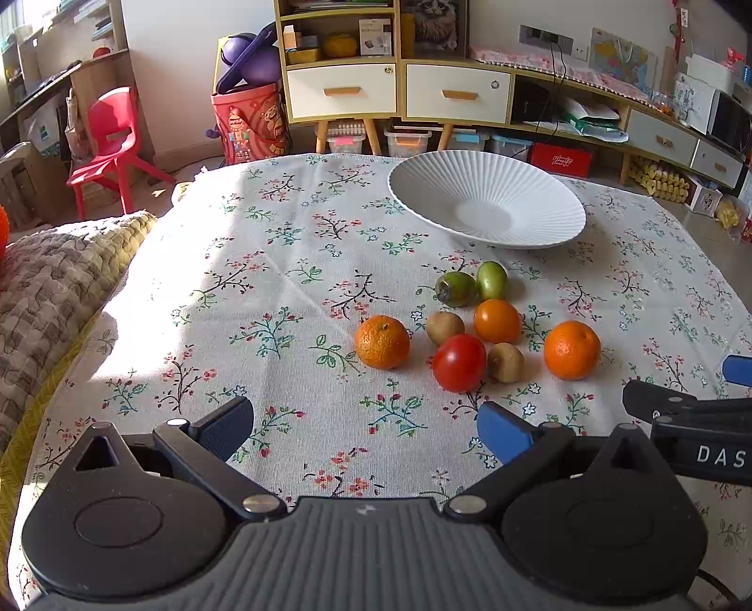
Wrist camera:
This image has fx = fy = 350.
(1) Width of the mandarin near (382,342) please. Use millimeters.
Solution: Roughly 36 mm
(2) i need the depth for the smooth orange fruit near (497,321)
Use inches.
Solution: Roughly 9.1 in
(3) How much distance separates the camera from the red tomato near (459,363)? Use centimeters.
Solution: Roughly 20.4 cm
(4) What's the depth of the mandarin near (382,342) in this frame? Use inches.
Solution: Roughly 8.5 in
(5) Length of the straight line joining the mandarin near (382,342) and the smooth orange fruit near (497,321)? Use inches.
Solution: Roughly 3.3 in
